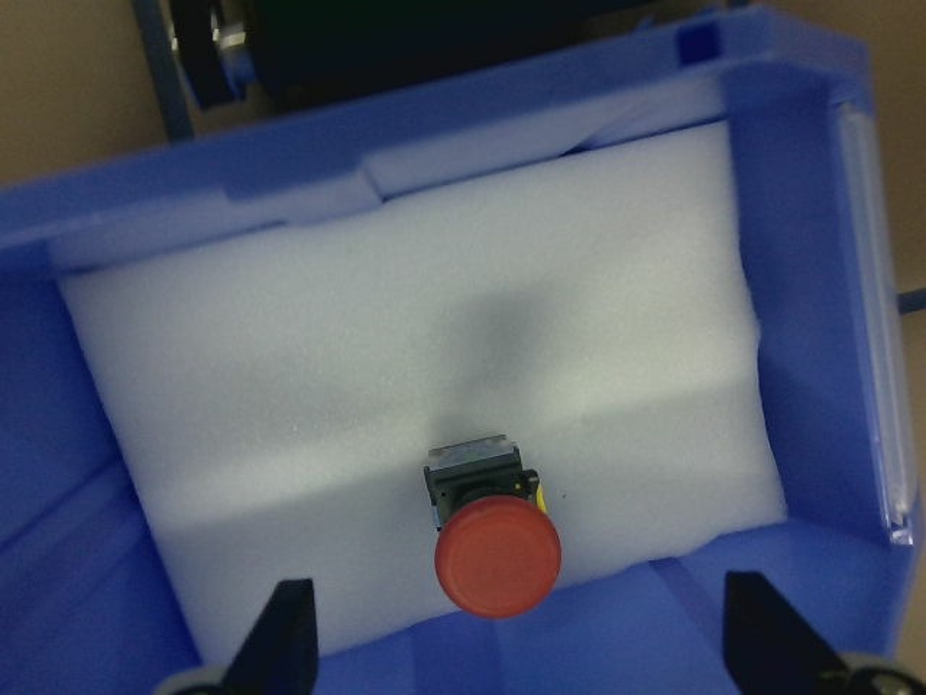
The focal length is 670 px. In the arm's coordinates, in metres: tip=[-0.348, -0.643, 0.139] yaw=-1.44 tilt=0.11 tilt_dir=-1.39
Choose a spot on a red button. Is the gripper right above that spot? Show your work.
Red button: pixel (497, 556)
Going straight down, the gripper lands at: (493, 533)
Gap right in the image ≈ 0.001 m
Gap up in the image ≈ -0.007 m
Image right, in the arm's axes = (cos(yaw), sin(yaw)) = (cos(-1.44), sin(-1.44)) = (0.130, -0.991)
Image up, in the arm's axes = (-sin(yaw), cos(yaw)) = (0.991, 0.130)
Move = gap right · image right + gap up · image up = 0.001 · (0.130, -0.991) + (-0.007) · (0.991, 0.130) = (-0.007, -0.002) m
Target = tip + move = (-0.348, -0.643) + (-0.007, -0.002) = (-0.355, -0.645) m
Length of the move = √((-0.007)² + (-0.002)²) = 0.007 m
Lined up (within 0.02 m)? 0.007 < 0.02, so yes
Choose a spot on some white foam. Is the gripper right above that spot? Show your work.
White foam: pixel (557, 304)
Going straight down, the gripper lands at: (493, 533)
Gap right in the image ≈ 0.037 m
Gap up in the image ≈ 0.063 m
Image right, in the arm's axes = (cos(yaw), sin(yaw)) = (cos(-1.44), sin(-1.44)) = (0.130, -0.991)
Image up, in the arm's axes = (-sin(yaw), cos(yaw)) = (0.991, 0.130)
Move = gap right · image right + gap up · image up = 0.037 · (0.130, -0.991) + 0.063 · (0.991, 0.130) = (0.067, -0.028) m
Target = tip + move = (-0.348, -0.643) + (0.067, -0.028) = (-0.281, -0.671) m
Length of the move = √(0.067² + (-0.028)²) = 0.073 m
Lined up (within 0.02 m)? 0.073 ≥ 0.02, so no
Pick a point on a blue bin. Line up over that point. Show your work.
Blue bin: pixel (91, 621)
Going straight down, the gripper lands at: (493, 533)
Gap right in the image ≈ -0.133 m
Gap up in the image ≈ -0.038 m
Image right, in the arm's axes = (cos(yaw), sin(yaw)) = (cos(-1.44), sin(-1.44)) = (0.130, -0.991)
Image up, in the arm's axes = (-sin(yaw), cos(yaw)) = (0.991, 0.130)
Move = gap right · image right + gap up · image up = -0.133 · (0.130, -0.991) + (-0.038) · (0.991, 0.130) = (-0.055, 0.127) m
Target = tip + move = (-0.348, -0.643) + (-0.055, 0.127) = (-0.403, -0.516) m
Length of the move = √((-0.055)² + 0.127²) = 0.138 m
Lined up already (within 0.02 m)? 0.138 ≥ 0.02, so no
